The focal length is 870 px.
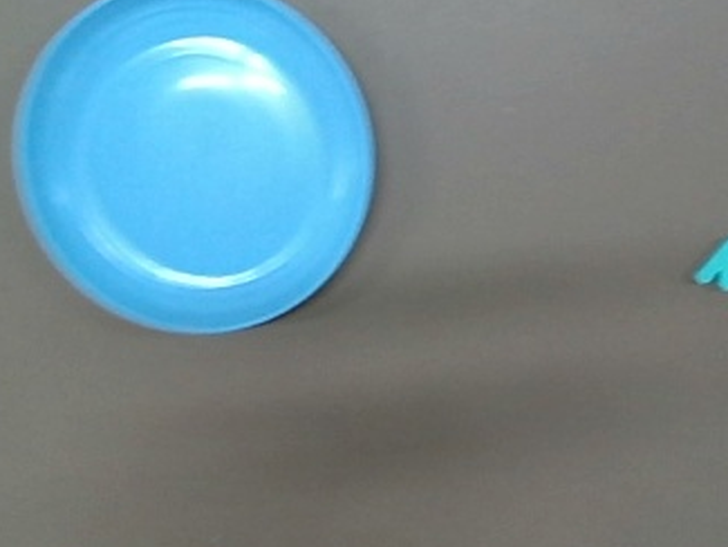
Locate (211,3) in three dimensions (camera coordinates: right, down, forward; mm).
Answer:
(-83, -149, 480)

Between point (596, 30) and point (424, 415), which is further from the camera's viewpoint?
point (424, 415)

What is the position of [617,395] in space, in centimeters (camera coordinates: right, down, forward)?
(15.5, 7.4, 52.4)

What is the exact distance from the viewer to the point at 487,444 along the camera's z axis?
1.750 ft

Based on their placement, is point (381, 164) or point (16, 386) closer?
point (381, 164)

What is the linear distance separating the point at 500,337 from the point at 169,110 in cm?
23.4

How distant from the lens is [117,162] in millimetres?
505

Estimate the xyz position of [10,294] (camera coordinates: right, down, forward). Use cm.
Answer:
(-21.2, 1.3, 53.2)

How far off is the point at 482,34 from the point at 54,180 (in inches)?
10.09

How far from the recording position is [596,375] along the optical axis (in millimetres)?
522

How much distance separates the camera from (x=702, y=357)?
517 mm

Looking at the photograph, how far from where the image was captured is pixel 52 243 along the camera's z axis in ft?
1.638

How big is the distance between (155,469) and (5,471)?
0.308 feet

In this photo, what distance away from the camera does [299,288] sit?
50.3cm

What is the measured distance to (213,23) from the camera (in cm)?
48.6

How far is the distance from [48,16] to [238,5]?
4.45 inches

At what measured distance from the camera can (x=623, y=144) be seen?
0.496 meters

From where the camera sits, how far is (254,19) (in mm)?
482

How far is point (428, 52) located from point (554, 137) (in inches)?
3.44

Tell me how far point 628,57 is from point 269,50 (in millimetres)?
204

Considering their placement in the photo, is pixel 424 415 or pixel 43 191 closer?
pixel 43 191
